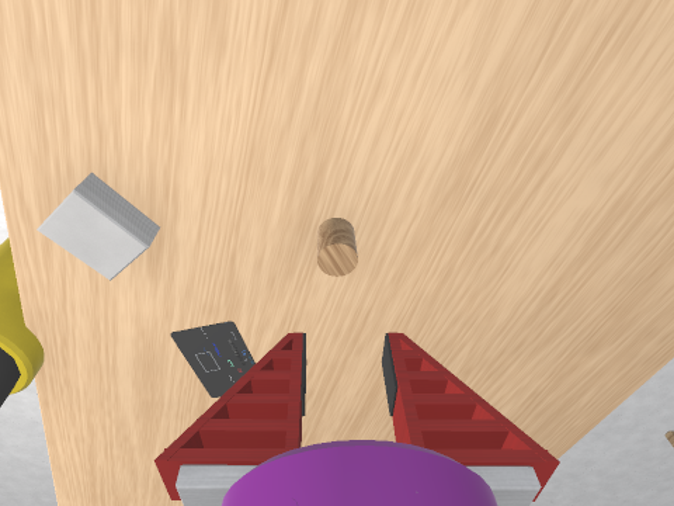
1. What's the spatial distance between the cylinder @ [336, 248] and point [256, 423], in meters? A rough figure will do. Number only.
0.14
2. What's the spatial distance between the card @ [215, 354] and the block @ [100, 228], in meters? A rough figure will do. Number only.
0.15
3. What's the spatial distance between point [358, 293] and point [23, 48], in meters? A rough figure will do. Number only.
0.24
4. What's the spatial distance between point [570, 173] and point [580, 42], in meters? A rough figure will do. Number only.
0.07
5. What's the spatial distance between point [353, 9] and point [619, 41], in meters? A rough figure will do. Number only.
0.13
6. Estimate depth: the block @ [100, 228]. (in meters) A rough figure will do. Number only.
0.24
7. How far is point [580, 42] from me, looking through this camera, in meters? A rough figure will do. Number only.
0.22
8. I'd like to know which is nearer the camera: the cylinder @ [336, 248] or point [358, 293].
cylinder @ [336, 248]
